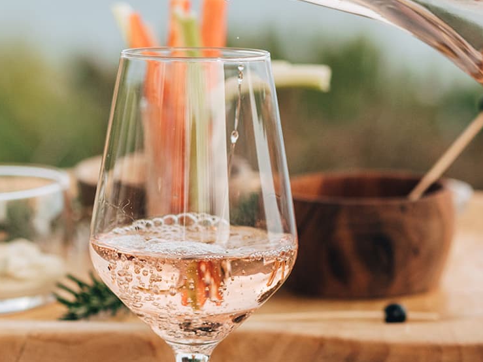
Query: Camera-to-second wine glass at pixel 195,207 range in centimeters?
Result: 73.5
Query: Judging by depth only, is the wooden bowl at pixel 371,233 nearer to the viewer than the point at 145,257? (yes/no)
Result: no
Query: Estimate the distance between the camera and the point at 293,358. (Unit: centimeters)
Result: 84.8
Query: What's the depth to the point at 344,236 in centimeters?
Result: 95.0
Query: What is the distance between the camera and the point at 2,343 in centimeters?
Result: 85.5
